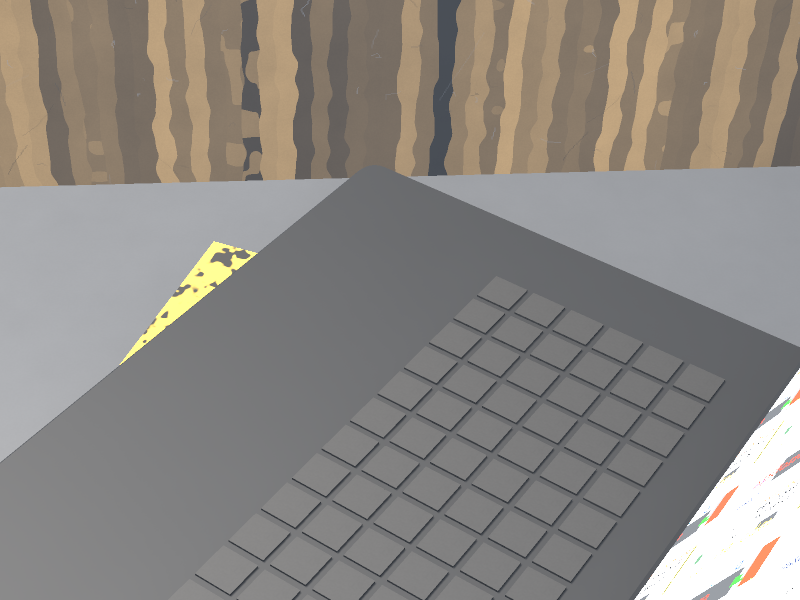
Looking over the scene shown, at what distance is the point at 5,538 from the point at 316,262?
0.194 meters

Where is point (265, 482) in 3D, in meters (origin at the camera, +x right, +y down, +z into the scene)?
(-0.051, 0.069, 0.583)

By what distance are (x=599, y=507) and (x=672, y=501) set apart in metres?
0.029

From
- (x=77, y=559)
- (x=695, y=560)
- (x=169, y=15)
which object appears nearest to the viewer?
(x=695, y=560)

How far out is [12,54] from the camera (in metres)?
0.779

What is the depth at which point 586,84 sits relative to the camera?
0.824 m

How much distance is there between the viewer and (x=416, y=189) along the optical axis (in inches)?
28.62

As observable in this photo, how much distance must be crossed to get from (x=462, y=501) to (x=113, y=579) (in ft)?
0.432

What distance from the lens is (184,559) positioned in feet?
1.815

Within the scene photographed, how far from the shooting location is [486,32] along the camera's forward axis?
797mm

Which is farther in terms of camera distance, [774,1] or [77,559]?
[774,1]

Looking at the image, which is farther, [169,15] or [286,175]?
[286,175]

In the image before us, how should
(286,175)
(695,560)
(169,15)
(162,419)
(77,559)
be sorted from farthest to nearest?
(286,175), (169,15), (162,419), (77,559), (695,560)

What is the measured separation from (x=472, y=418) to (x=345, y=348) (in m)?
0.065

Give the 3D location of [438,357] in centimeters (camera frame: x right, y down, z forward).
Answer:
(1.6, 2.4, 63.8)

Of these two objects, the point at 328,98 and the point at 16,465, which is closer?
the point at 16,465

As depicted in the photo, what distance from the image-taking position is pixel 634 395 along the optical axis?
625 millimetres

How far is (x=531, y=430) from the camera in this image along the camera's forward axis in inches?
23.93

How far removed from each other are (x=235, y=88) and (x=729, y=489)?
1.217 feet

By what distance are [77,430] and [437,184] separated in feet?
0.771

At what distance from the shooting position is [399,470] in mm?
589

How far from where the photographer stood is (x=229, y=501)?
57.5 cm

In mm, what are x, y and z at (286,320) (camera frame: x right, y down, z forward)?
(-48, 9, 653)
